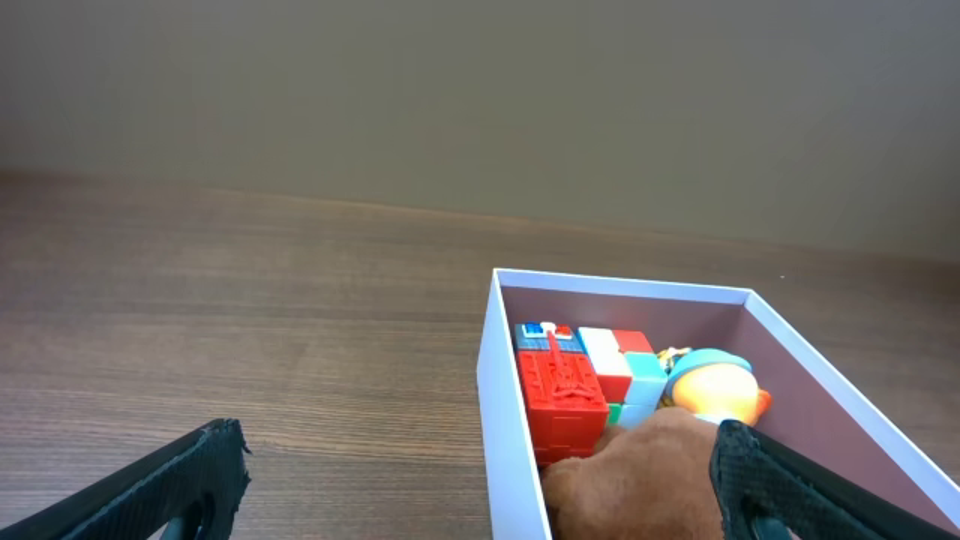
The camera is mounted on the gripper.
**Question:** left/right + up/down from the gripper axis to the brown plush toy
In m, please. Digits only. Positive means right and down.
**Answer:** (0.061, 0.102)

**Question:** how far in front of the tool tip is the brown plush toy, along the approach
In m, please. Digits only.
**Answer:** 0.071

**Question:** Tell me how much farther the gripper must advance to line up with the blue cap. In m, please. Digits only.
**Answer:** 0.182

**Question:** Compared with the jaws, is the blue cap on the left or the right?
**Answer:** right

